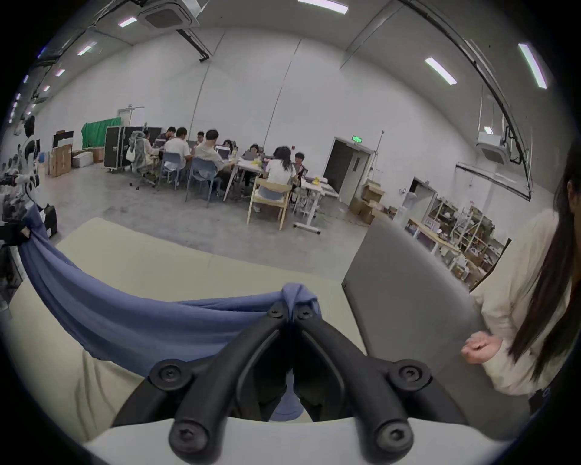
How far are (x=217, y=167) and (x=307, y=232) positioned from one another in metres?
1.850

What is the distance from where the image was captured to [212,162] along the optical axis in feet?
7.738

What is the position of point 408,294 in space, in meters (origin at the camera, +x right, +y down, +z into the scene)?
(0.446, 0.233, 0.528)

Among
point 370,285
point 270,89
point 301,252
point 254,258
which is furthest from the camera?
point 270,89

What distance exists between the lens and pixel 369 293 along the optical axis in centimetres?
76.2

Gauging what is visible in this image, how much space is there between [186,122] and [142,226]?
4.191 metres

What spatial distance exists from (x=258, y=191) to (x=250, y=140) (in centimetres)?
277.4

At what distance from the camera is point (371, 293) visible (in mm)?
749

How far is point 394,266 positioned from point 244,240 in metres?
1.848

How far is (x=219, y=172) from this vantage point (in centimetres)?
295.5

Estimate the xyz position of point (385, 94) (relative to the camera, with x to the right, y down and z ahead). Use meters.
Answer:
(2.856, -4.133, 3.531)

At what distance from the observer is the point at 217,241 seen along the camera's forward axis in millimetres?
1962

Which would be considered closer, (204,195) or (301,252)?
(301,252)

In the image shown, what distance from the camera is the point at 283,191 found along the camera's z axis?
92.38 inches

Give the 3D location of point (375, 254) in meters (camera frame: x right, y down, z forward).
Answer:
(0.427, 0.106, 0.798)

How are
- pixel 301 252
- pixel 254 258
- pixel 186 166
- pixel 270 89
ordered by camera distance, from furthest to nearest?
1. pixel 270 89
2. pixel 186 166
3. pixel 301 252
4. pixel 254 258

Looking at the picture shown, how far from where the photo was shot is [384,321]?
23.77 inches

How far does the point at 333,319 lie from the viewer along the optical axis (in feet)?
2.562

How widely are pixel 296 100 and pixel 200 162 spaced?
3324 millimetres

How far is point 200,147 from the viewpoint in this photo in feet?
7.103

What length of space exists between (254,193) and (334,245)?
156.3 centimetres

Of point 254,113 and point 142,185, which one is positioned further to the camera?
point 254,113

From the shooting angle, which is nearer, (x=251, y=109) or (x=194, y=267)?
(x=194, y=267)
